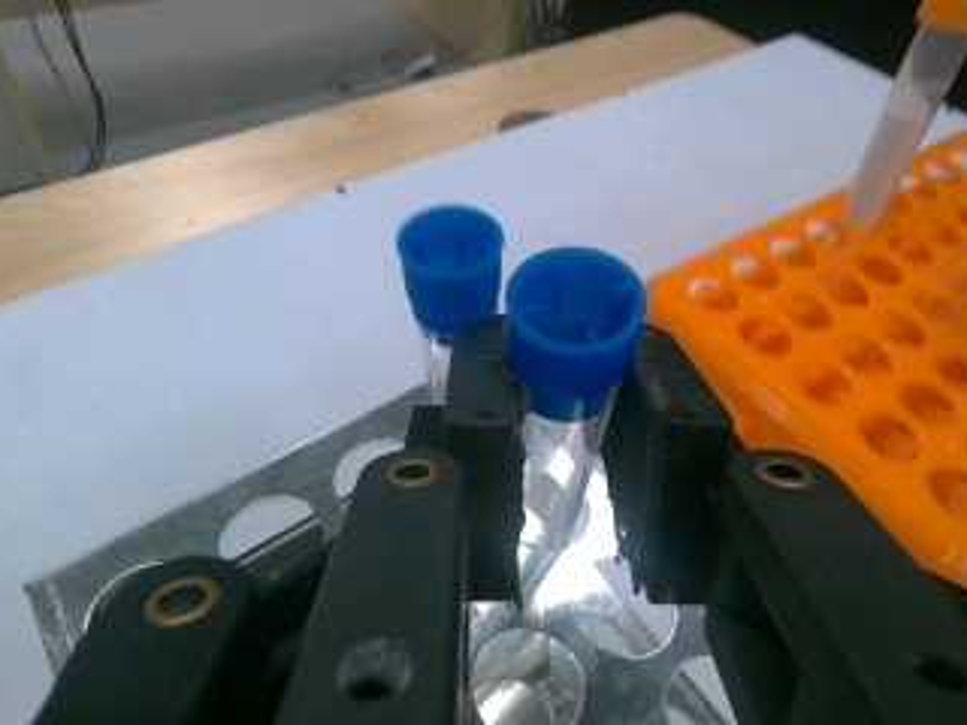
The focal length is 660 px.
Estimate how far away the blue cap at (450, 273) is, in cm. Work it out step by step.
Real size ≈ 1.9 cm
Opposite edges: (450, 206), (450, 339)
Apparent size = 339 - 206 = 133 px
Distance = focal length * real size / apparent size = 660 * 1.9 / 133 = 9.4 cm
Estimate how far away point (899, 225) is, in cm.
25.7
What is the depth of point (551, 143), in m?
0.36
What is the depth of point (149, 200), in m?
0.33
